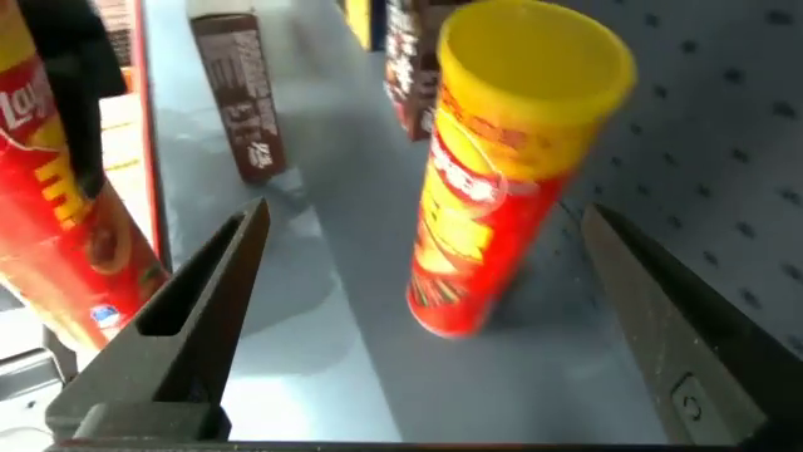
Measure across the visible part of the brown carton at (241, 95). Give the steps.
True span ≈ 4.1 cm
Edge pixels: (217, 103), (270, 86)
Span in pixels = √((270 − 217)² + (103 − 86)²) = 56 px
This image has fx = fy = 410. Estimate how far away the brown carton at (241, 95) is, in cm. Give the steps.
Depth = focal length × true span / span in pixels = 410 × 4.1 / 56 = 30.0 cm
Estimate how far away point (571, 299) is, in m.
0.328
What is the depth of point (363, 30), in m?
0.491
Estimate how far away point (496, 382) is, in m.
0.293
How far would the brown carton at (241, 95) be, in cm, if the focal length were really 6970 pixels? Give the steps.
Depth = focal length × true span / span in pixels = 6970 × 4.1 / 56 = 510.3 cm
